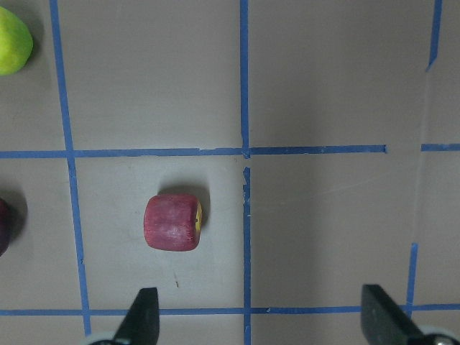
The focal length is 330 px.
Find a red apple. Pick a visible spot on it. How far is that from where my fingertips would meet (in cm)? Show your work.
Where the fingertips would meet: at (257, 293), depth ≈ 16.0 cm
Red apple: at (173, 215), depth ≈ 40.9 cm
Forward = object depth - fingertip depth = 40.9 - 16.0 = 24.9 cm
Right of the fingertips ≈ -8.4 cm
Down from the fingertips ≈ -0.7 cm
Straight-line distance = √(forward² + right² + down²) = √(24.9² + (-8.4)² + (-0.7)²) = 26.3 cm
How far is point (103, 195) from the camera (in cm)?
46.9
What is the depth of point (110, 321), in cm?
50.3
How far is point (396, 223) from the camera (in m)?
0.473
